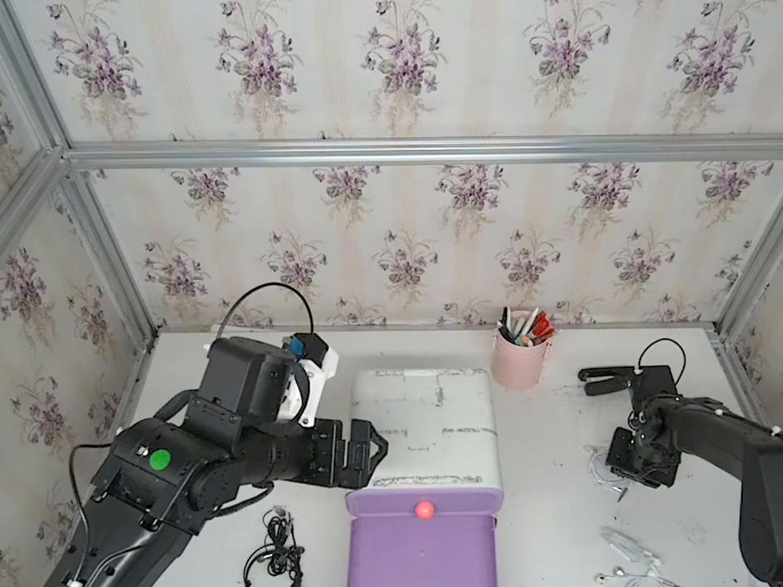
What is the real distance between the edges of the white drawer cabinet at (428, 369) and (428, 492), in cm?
18.1
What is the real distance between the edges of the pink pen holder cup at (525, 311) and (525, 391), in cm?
14.5
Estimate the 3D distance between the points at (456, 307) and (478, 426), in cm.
49.8
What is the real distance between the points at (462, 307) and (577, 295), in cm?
23.1
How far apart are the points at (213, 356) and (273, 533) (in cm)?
52.2
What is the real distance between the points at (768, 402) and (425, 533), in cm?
74.3
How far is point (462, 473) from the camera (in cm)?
75.6
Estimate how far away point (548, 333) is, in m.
1.058
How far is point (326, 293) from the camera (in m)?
1.211
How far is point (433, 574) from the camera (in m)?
0.835
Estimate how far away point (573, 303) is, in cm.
124.4
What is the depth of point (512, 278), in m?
1.194
